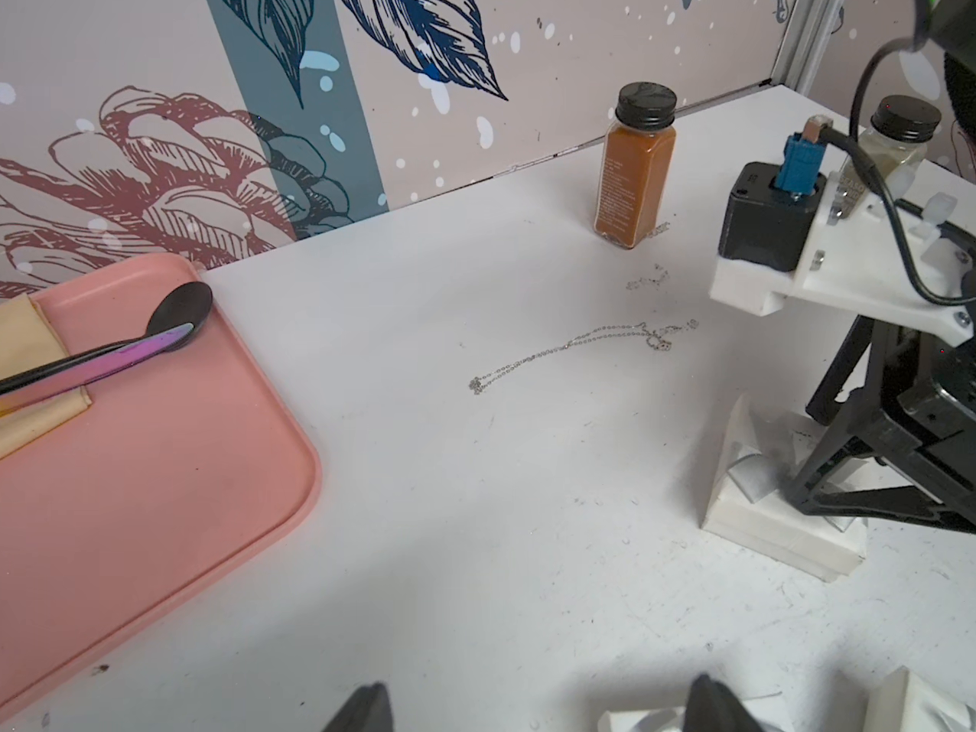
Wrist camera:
[request] Viewing this photo upside down, on which side of the black spoon at (185, 306) does the amber jar at (639, 138) appear: right or left?
[reply] Left
[request] Using column numbers that increase to the right, is the column of the black spoon at (185, 306) the smaller number compared with the amber jar at (639, 138)?
[reply] Yes
